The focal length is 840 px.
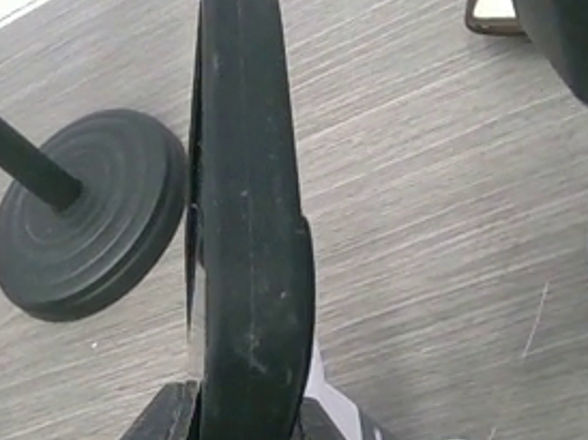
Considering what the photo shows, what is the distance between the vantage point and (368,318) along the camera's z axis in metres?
0.304

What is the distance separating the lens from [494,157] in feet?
1.034

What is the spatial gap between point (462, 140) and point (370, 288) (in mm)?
67

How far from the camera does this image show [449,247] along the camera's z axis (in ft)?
0.996

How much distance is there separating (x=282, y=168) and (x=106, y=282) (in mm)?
262

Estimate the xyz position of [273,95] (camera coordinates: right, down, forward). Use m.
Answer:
(-0.003, -0.018, 0.126)

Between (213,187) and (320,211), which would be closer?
(213,187)

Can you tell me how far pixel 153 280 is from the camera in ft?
1.202

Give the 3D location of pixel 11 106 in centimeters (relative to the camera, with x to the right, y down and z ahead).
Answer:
(-16.6, -6.6, 49.5)

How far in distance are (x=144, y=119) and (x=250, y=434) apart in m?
0.312

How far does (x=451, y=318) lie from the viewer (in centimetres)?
28.8

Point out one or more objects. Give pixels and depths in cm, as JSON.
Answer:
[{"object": "black phone", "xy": [247, 189], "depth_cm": 11.4}]

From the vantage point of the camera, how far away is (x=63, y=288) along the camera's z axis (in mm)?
368

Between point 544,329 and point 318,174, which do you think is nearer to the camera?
point 544,329

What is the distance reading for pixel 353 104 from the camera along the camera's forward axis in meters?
0.364

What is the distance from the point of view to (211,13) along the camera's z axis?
13.8cm

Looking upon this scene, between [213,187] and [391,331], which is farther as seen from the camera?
[391,331]

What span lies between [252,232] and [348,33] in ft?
0.961
